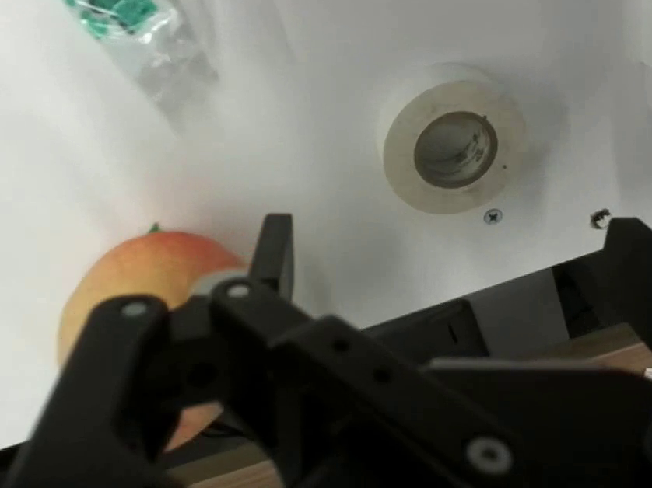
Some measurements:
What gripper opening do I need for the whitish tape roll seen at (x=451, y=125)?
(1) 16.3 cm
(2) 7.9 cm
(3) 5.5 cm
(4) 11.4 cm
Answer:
(3)
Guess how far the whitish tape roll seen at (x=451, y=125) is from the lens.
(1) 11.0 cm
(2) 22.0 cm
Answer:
(2)
